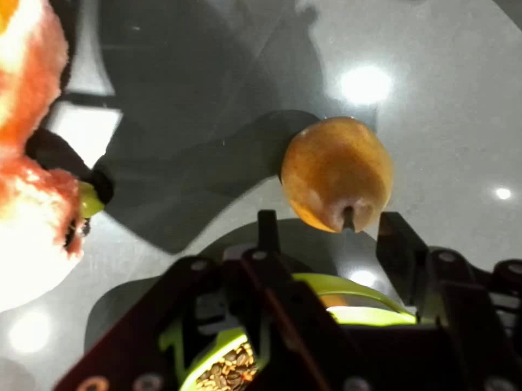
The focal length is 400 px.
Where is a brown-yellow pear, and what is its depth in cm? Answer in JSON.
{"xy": [337, 163], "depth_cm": 19.5}
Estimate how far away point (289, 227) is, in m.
0.276
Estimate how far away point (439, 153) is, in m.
0.295
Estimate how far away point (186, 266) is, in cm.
11.5
